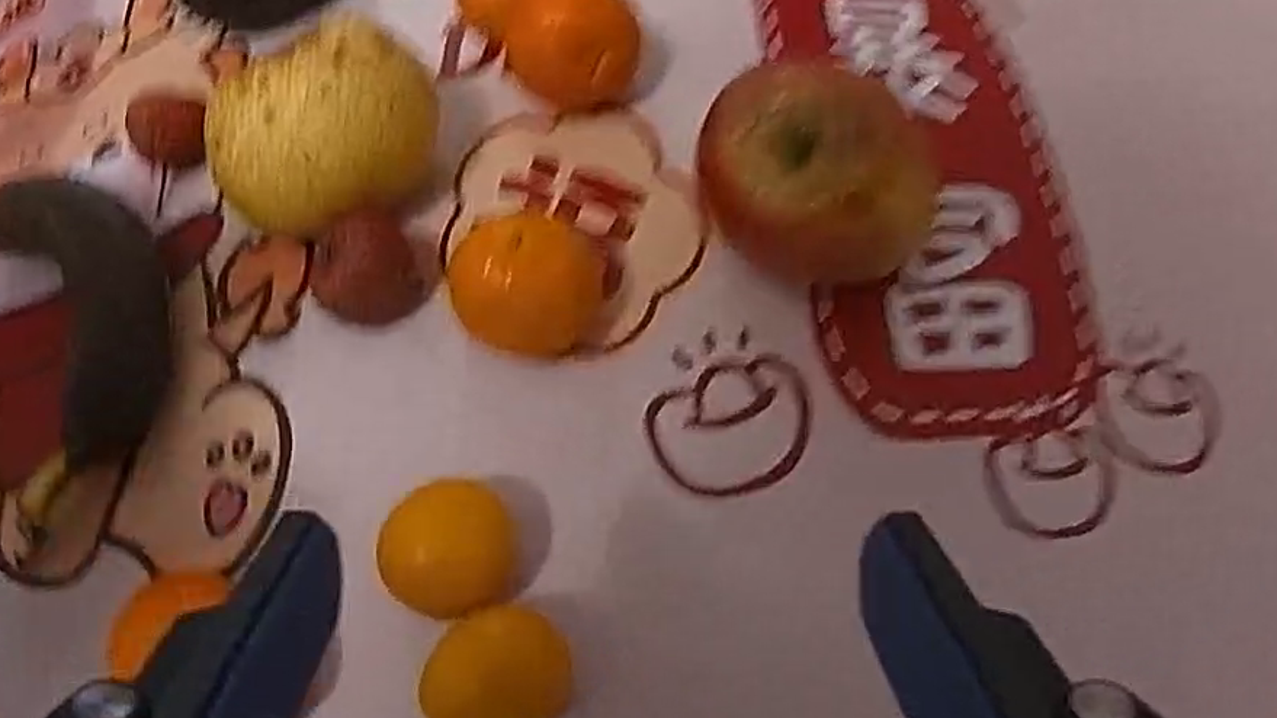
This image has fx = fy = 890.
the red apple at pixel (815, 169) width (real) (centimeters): 6
